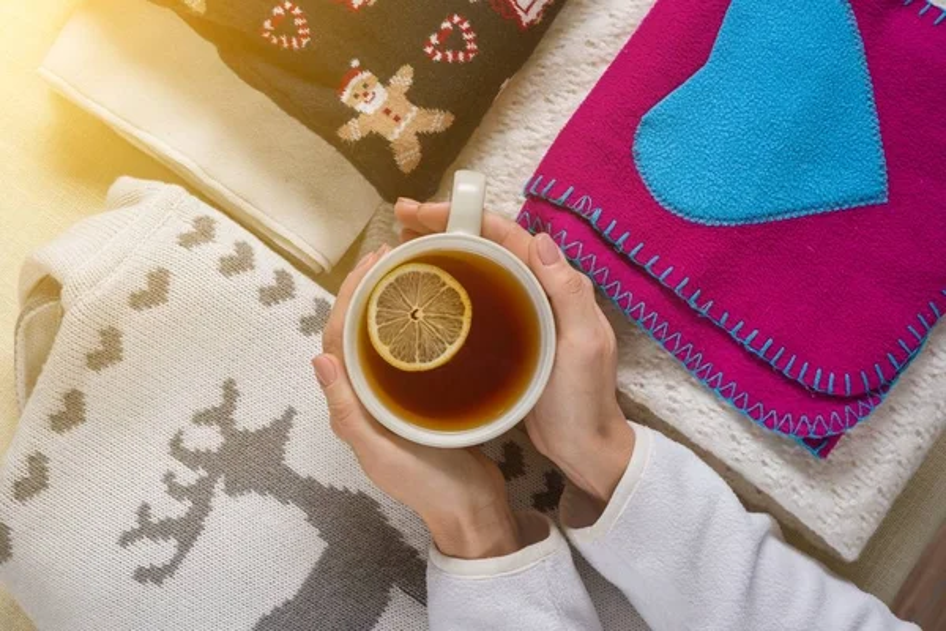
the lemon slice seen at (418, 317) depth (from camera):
22.0 inches
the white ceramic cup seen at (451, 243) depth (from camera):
22.0 inches
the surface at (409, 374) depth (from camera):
22.7 inches
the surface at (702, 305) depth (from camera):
24.0 inches
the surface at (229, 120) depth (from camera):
27.2 inches
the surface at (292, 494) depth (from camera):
25.4 inches
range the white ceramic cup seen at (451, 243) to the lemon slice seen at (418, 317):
1.4 inches
